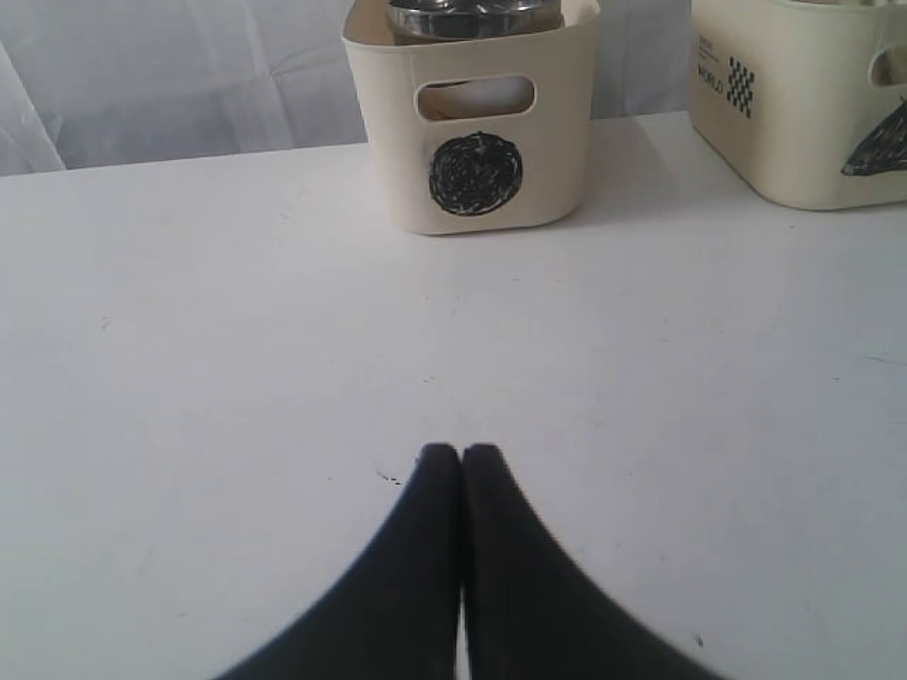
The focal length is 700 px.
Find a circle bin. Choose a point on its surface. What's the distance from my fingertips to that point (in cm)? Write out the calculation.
Where the fingertips would meet: at (461, 494), depth ≈ 12.0 cm
Circle bin: at (476, 128), depth ≈ 47.0 cm
Forward = object depth - fingertip depth = 47.0 - 12.0 = 35.0 cm
Right of the fingertips ≈ 1.6 cm
Down from the fingertips ≈ -15.3 cm
Straight-line distance = √(forward² + right² + down²) = √(35.0² + 1.6² + (-15.3)²) = 38.2 cm
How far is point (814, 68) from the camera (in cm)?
44.3
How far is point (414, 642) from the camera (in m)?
0.06
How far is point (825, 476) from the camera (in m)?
0.31
